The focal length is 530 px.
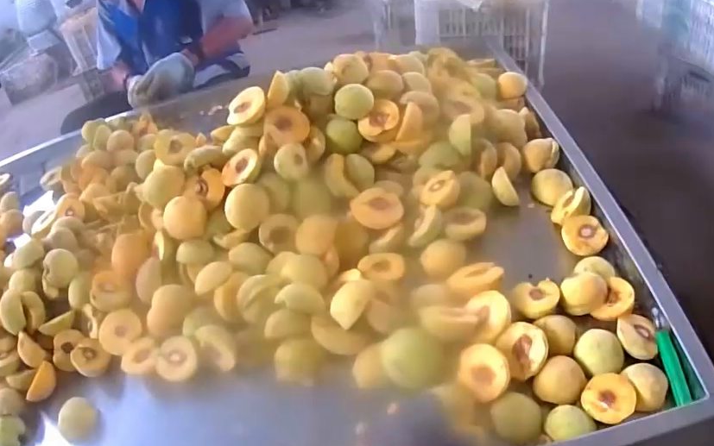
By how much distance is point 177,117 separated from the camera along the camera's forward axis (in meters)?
1.288

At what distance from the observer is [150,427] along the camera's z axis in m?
0.648

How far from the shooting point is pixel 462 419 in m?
0.524

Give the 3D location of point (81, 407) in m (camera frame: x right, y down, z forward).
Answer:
(-0.411, 0.242, 0.660)

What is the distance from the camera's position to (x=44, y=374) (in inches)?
27.63

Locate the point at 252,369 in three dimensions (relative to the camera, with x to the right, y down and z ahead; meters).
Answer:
(-0.142, 0.188, 0.674)

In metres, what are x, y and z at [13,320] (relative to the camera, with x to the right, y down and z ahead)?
(-0.571, 0.128, 0.727)

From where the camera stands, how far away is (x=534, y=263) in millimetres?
724

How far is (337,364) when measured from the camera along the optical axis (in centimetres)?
65.8

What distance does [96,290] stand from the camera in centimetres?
74.5

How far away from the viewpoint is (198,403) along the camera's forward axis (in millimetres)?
656

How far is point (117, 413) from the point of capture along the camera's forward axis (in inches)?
26.46
